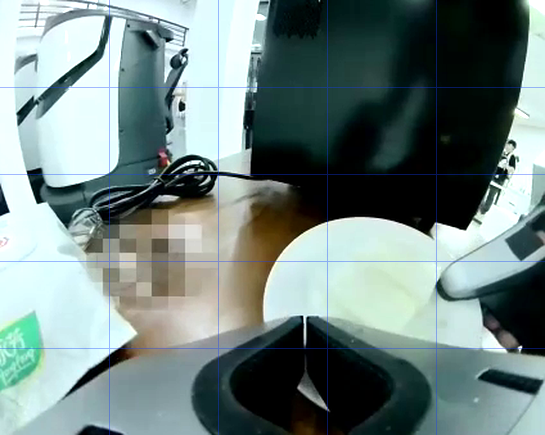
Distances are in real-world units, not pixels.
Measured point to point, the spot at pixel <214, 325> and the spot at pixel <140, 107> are 1.6 meters apart.
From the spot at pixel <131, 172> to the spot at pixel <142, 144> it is 0.2 meters.
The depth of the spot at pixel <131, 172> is 1.3 meters.
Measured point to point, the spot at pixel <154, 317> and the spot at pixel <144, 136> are 1.6 meters apart.
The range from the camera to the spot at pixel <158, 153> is 1.5 meters.
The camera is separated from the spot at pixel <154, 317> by 0.2 meters.
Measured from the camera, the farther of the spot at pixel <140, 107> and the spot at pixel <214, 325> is the spot at pixel <140, 107>.
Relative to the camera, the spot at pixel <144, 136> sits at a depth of 1.3 meters.
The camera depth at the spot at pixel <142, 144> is 1.3 meters.
